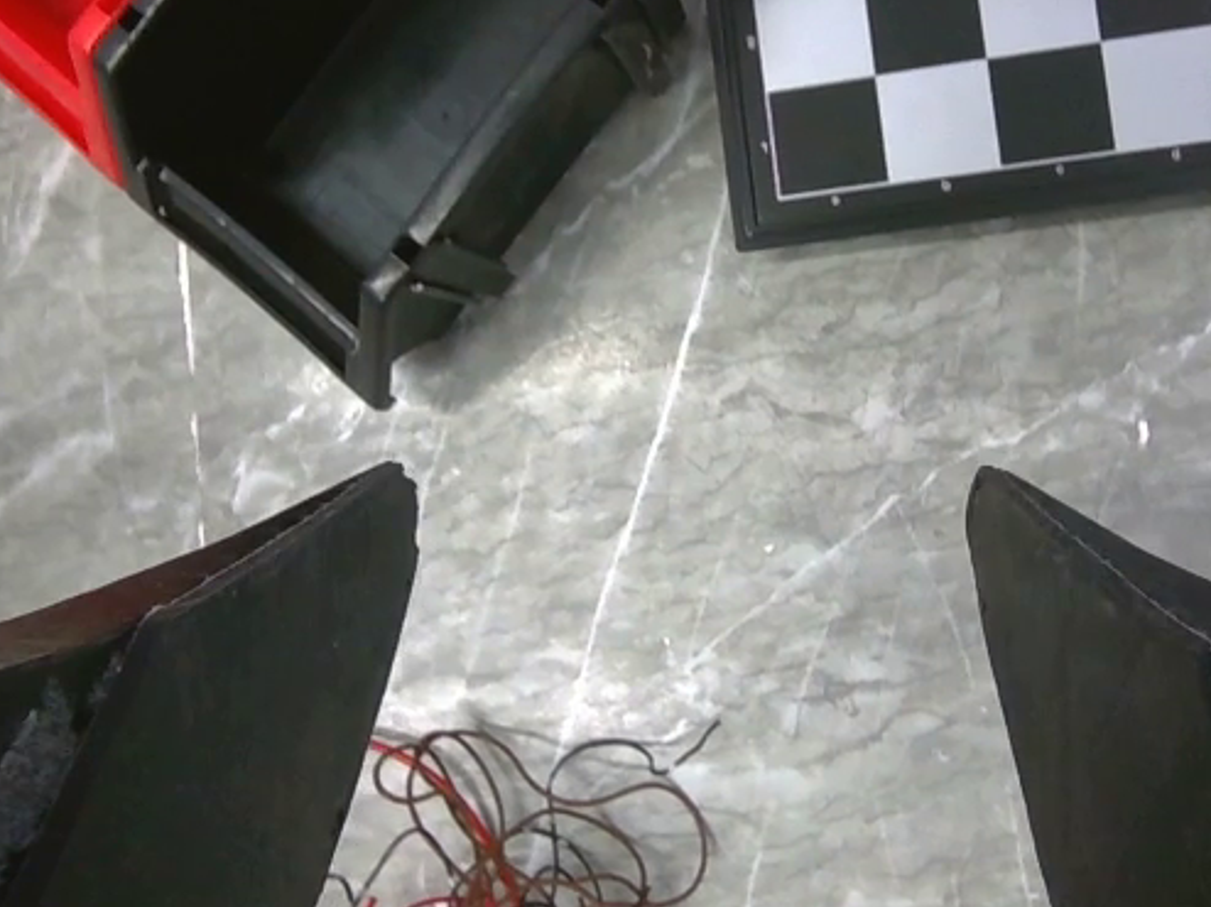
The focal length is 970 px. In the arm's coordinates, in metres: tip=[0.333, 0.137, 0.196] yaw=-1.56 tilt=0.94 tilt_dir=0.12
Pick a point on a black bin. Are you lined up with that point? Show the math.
Black bin: pixel (408, 6)
Going straight down, the gripper lands at: (796, 453)
Gap right in the picture ~ -0.142 m
Gap up in the picture ~ 0.164 m
Picture right, in the arm's axes = (cos(yaw), sin(yaw)) = (cos(-1.56), sin(-1.56)) = (0.011, -1.000)
Picture up, in the arm's axes = (-sin(yaw), cos(yaw)) = (1.000, 0.011)
Move = gap right * picture right + gap up * picture up = -0.142 * (0.011, -1.000) + 0.164 * (1.000, 0.011) = (0.162, 0.144) m
Target = tip + move = (0.333, 0.137) + (0.162, 0.144) = (0.495, 0.281) m
Distance to move = sqrt(0.162**2 + 0.144**2) = 0.217 m
Lined up (within 0.02 m)? 0.217 >= 0.02, so no
